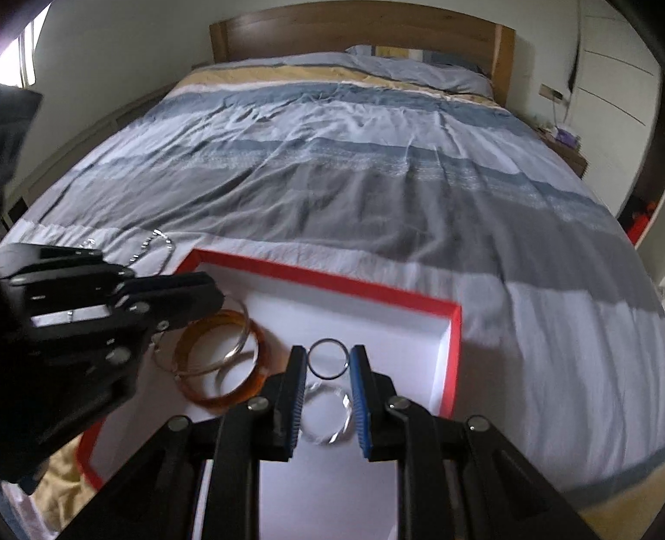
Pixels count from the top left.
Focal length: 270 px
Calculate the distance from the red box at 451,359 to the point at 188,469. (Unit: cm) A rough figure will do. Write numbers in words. Fourteen centimetres.
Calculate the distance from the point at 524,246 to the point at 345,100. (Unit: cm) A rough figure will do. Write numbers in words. Sixty-four centimetres.
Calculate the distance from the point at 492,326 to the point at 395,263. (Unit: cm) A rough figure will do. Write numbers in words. Nine centimetres.
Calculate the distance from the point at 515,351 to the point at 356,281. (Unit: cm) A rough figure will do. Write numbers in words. Thirteen centimetres.
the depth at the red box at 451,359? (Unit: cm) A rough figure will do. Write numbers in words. Thirteen centimetres.
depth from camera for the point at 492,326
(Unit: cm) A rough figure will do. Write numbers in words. Seventeen centimetres.
